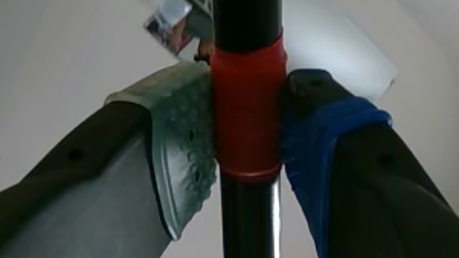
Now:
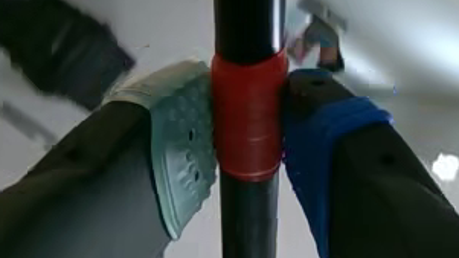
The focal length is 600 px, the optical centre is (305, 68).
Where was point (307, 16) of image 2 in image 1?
[187, 6]
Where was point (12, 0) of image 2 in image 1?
out of view
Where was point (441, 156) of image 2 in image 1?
hidden
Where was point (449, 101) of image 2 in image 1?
hidden
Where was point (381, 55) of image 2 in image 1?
hidden
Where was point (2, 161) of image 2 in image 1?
out of view
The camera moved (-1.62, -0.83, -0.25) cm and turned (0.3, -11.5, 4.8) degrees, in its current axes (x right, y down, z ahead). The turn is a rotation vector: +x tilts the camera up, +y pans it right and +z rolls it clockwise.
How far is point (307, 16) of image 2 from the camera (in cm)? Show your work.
In image 1: (187, 6)
Lens distortion: small
Corrected for the turn = (187, 6) rotated by (-0.3, 11.5, -4.8) degrees = (304, 15)
Parallax in x = 304 - 307 = -3 px, too small to triangulate
Depth by eye ~ 237.2 cm
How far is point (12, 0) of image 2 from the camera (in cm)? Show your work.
In image 1: out of view, so can't triangulate
Depth by eye ~ 199.9 cm
